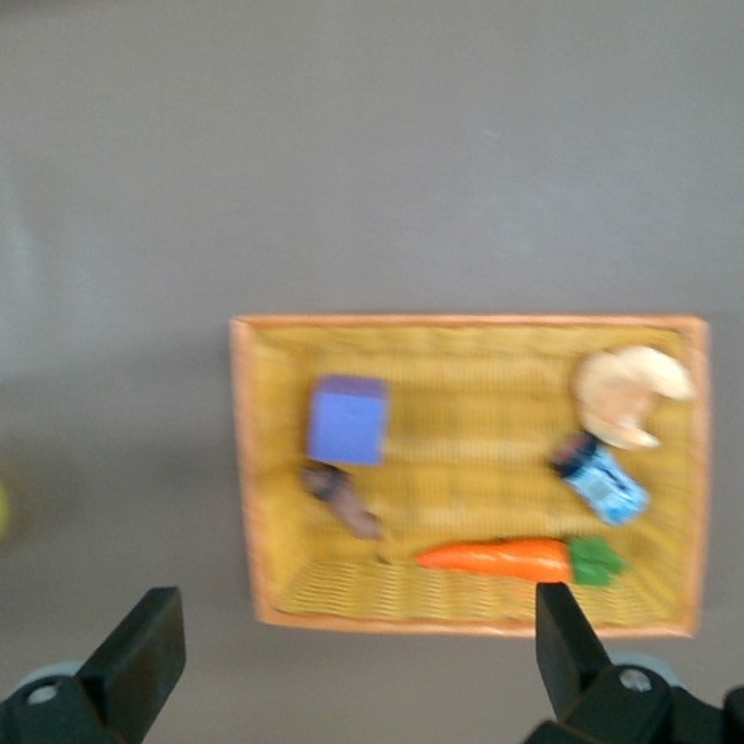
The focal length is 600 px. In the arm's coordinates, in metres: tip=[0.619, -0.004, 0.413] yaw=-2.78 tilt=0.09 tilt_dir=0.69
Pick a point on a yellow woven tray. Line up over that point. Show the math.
Yellow woven tray: pixel (479, 391)
Where the gripper would land: (421, 376)
Offset right in the picture ≈ 0.055 m
Offset up in the picture ≈ -0.015 m
Picture right, in the arm's axes = (cos(yaw), sin(yaw)) = (cos(-2.78), sin(-2.78)) = (-0.935, -0.354)
Picture up, in the arm's axes = (-sin(yaw), cos(yaw)) = (0.354, -0.935)
Move = offset right * picture right + offset up * picture up = 0.055 * (-0.935, -0.354) + (-0.015) * (0.354, -0.935) = (-0.057, -0.005) m
Target = tip + move = (0.619, -0.004) + (-0.057, -0.005) = (0.562, -0.009) m
Length of the move = sqrt((-0.057)^2 + (-0.005)^2) = 0.057 m
Lined up before the move (within 0.02 m)? 0.057 >= 0.02, so no
